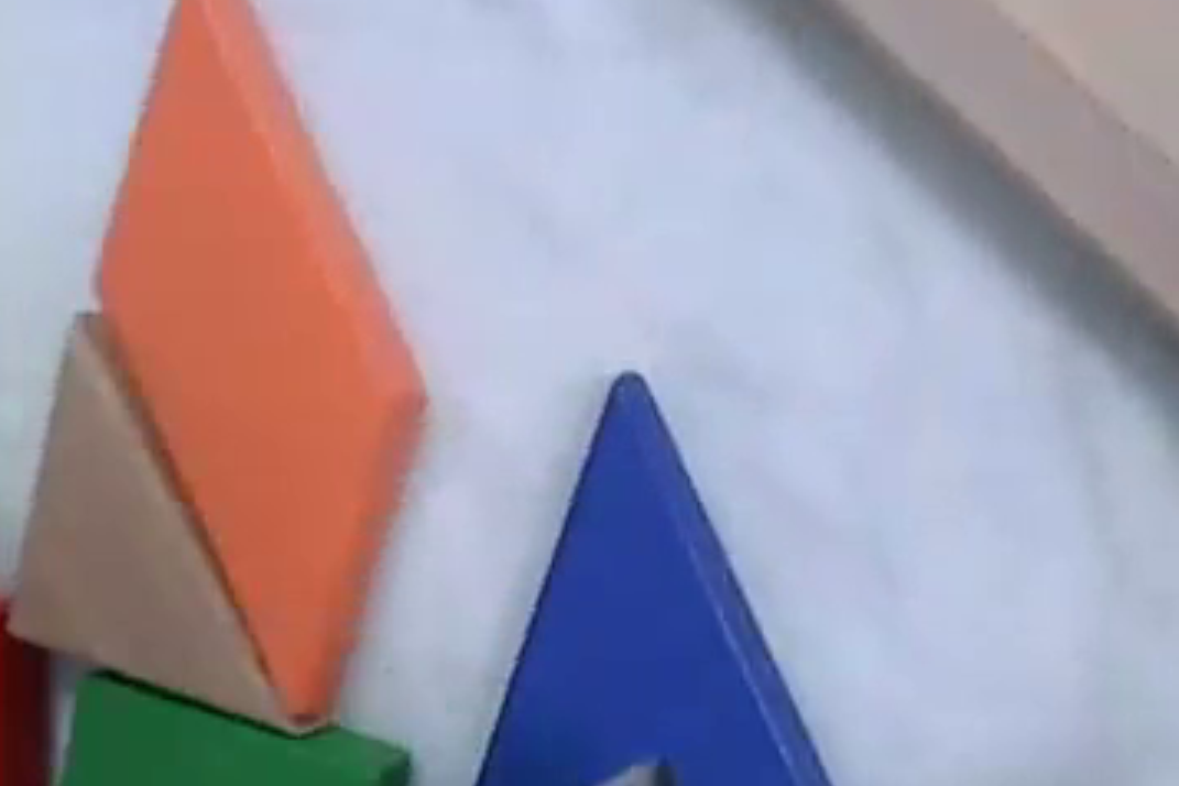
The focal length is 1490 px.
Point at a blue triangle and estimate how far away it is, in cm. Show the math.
Position in the image: (645, 652)
Edge pixels: (530, 624), (802, 717)
Size in the image = sqrt((802 - 530)**2 + (717 - 624)**2) = 287 px
Real size ~ 2.8 cm
Distance from the camera = focal length * real size / size in the image = 1490 * 2.8 / 287 = 14.5 cm
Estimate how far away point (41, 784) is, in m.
0.17
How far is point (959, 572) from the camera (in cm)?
14.4
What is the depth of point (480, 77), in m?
0.15
